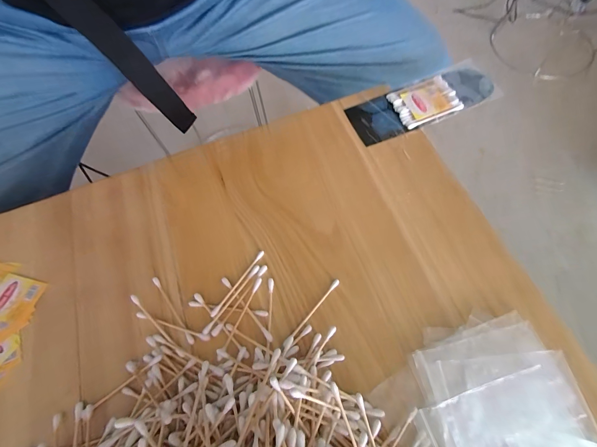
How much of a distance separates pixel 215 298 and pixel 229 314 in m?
0.021

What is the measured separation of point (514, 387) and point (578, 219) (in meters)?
0.903

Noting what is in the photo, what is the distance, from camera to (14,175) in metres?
0.354

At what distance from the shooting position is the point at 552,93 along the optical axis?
99.9cm

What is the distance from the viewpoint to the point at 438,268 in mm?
253

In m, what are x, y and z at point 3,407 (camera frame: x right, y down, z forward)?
(-0.237, 0.148, 0.224)

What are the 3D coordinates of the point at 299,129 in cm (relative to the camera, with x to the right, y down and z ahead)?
(0.1, -11.0, 32.5)

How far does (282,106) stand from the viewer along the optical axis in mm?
1073

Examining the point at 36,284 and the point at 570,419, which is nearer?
the point at 570,419

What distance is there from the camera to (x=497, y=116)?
941 millimetres

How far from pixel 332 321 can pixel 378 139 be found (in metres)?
0.203

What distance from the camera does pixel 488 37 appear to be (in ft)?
3.577

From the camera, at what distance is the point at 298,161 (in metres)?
0.311

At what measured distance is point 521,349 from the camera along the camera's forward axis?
215 millimetres

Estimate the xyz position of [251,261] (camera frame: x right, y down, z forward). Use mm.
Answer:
(-45, 36, 265)

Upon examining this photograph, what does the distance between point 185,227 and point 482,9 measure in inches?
59.51

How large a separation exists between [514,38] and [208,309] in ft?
4.612

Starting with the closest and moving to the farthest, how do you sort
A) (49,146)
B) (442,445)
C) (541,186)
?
(442,445) → (49,146) → (541,186)

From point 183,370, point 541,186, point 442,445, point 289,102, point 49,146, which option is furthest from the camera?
point 289,102

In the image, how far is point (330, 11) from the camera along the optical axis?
35.2cm

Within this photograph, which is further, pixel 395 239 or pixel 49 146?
pixel 49 146

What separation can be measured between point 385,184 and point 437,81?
15.3 centimetres

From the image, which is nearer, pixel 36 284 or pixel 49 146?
pixel 36 284
